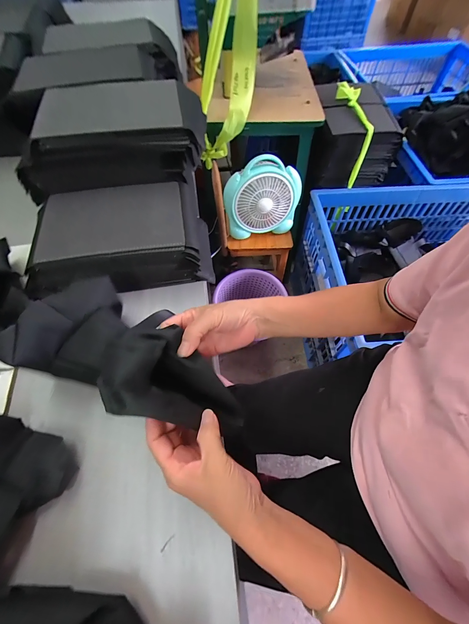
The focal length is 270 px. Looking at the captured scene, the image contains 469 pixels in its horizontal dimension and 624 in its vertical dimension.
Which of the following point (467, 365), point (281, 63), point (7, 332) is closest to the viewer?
point (467, 365)

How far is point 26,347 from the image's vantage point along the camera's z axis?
11.53 inches

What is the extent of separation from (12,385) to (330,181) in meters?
1.096

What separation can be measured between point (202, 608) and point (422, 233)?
1291 mm

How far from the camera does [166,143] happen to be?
16.35 inches

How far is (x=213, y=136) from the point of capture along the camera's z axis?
751 mm

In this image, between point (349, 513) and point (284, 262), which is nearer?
point (349, 513)

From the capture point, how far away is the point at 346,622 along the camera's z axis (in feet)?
0.771

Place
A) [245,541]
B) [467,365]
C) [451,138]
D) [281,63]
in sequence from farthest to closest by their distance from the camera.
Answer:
[451,138] > [281,63] > [245,541] > [467,365]

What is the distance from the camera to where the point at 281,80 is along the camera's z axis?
2.681 feet

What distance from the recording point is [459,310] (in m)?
0.242

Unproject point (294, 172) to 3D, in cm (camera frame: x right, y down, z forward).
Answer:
(17.6, -41.1, 79.6)

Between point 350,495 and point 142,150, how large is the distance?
0.636m

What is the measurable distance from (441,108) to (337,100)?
507 millimetres

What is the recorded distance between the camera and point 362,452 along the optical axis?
38.3cm

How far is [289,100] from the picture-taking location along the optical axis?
78.2 centimetres

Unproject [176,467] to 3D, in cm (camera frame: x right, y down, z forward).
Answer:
(-5.8, 15.5, 26.8)

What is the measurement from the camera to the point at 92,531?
310 millimetres

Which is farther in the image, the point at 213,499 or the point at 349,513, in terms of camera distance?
the point at 349,513

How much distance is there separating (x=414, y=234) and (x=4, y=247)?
4.171ft

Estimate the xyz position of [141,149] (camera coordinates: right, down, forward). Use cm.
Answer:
(-14.6, -25.5, 42.3)

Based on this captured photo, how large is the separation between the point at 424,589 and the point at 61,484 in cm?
41.4
